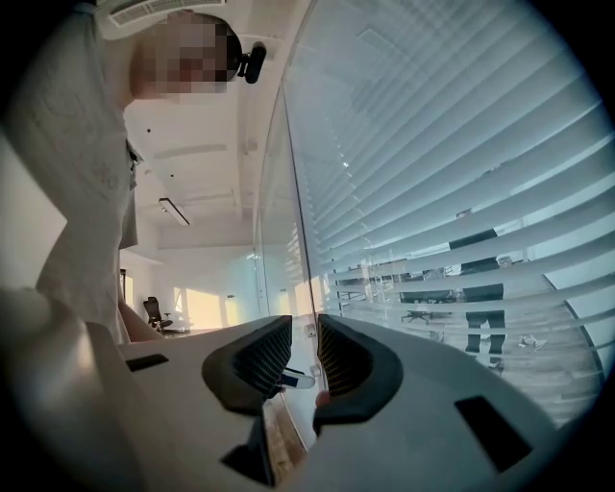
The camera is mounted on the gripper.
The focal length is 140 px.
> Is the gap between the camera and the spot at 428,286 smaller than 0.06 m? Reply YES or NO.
NO.
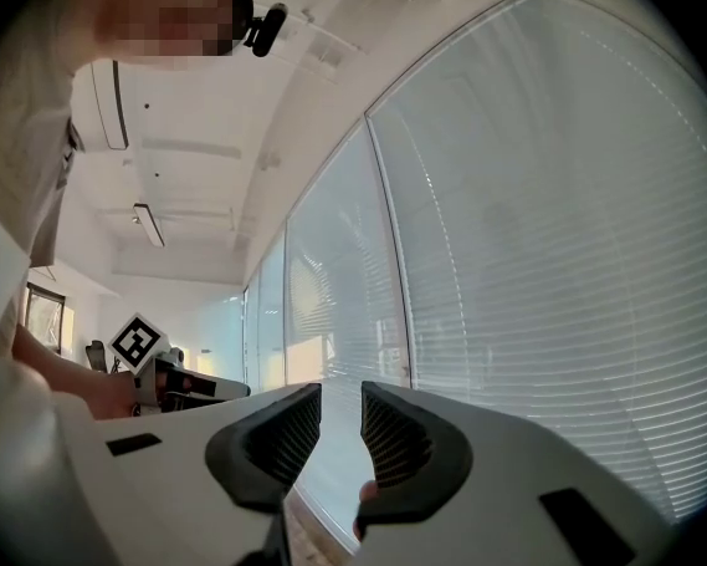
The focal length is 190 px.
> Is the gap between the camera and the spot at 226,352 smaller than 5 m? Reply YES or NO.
YES.
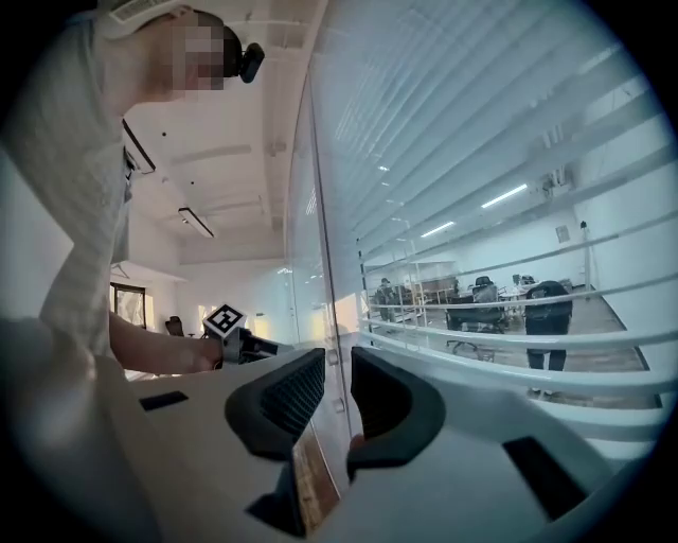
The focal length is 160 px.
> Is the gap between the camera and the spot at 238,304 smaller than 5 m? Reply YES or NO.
YES.
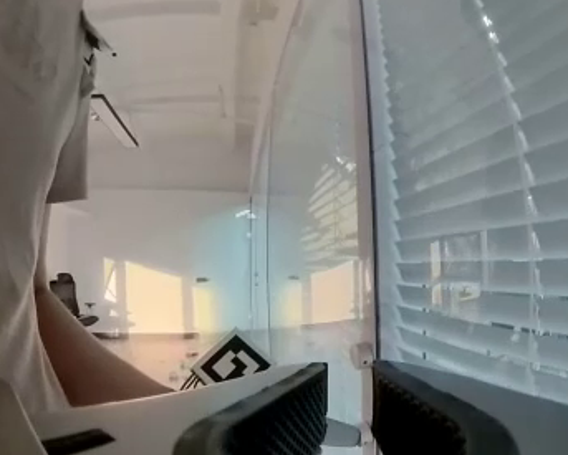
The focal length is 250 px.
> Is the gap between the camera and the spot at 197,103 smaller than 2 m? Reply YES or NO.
NO.
